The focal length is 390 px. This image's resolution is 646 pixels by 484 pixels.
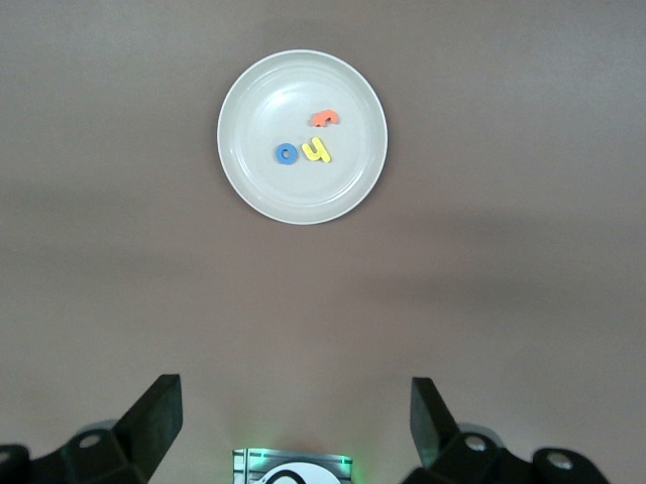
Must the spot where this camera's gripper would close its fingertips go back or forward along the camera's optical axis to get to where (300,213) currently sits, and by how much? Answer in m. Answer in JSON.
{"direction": "forward", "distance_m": 0.330}

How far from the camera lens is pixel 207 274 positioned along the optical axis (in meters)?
0.535

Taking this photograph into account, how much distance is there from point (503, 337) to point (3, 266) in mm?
709

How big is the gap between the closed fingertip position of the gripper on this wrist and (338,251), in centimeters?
36.2

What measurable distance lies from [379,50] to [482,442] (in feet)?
1.443

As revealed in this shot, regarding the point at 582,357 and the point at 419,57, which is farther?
the point at 582,357

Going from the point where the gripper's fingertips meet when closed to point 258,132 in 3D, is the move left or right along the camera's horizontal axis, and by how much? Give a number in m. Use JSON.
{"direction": "left", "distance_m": 0.069}

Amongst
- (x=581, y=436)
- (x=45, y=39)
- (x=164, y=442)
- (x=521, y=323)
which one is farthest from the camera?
(x=581, y=436)

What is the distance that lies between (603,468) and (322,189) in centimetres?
63.4

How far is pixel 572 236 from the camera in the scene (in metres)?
0.510

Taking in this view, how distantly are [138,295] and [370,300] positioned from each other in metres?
0.326

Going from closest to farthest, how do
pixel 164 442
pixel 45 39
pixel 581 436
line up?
pixel 164 442, pixel 45 39, pixel 581 436

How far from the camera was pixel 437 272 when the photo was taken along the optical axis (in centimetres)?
52.8

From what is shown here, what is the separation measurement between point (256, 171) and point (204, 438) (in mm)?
439

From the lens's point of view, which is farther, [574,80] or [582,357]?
[582,357]

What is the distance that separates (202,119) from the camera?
0.472 metres

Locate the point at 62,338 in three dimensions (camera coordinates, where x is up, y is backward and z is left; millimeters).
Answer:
(-140, -570, 388)

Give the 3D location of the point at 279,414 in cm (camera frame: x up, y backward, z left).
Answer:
(-26.7, -60.5, 7.2)

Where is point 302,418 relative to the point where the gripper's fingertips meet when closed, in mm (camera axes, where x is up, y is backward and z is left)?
(-214, -443, 25)

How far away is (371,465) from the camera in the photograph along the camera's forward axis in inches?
24.91

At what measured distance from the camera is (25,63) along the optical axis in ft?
1.489

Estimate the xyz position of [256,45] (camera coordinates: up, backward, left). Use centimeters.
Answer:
(22.7, -44.6, 7.9)

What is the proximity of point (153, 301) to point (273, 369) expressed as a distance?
0.197 m

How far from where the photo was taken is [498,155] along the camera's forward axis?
48.0 cm

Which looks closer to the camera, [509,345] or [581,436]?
[509,345]

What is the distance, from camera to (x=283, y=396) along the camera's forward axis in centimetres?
59.5

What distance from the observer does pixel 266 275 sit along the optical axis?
0.534 m
